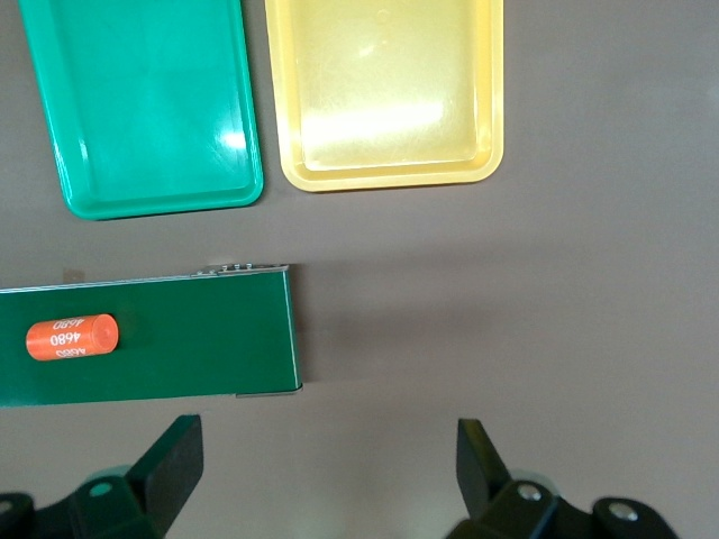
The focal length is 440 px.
- What's the distance between the yellow tray near (x=388, y=173) and the green tray near (x=157, y=201) in cm?
= 29.3
- Estimate how far from the lens pixel (x=145, y=250) is. Report lengths in cm.
= 57.4
- In this image, is the green tray near (x=157, y=201) over 100 cm away from the camera? True or false?
= False
